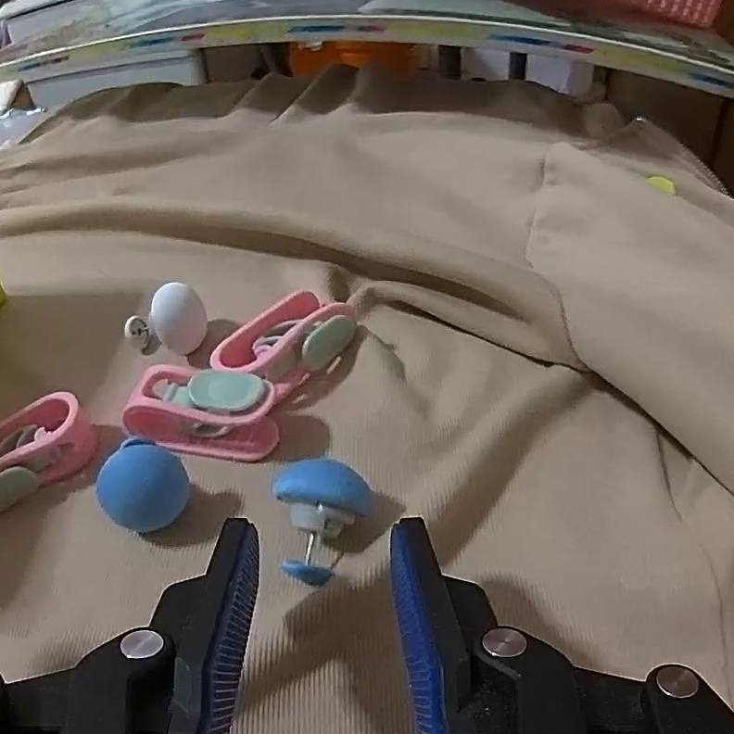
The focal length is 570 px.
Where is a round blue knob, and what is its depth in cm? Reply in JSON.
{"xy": [142, 487], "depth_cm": 14.5}
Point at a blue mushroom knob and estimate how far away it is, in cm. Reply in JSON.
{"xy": [322, 487], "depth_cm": 13.9}
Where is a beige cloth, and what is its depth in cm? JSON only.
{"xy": [427, 270], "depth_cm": 19.9}
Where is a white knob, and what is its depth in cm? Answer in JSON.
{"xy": [179, 316], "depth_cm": 19.3}
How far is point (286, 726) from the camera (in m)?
0.118
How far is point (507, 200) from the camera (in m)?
0.252
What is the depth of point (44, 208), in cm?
27.3
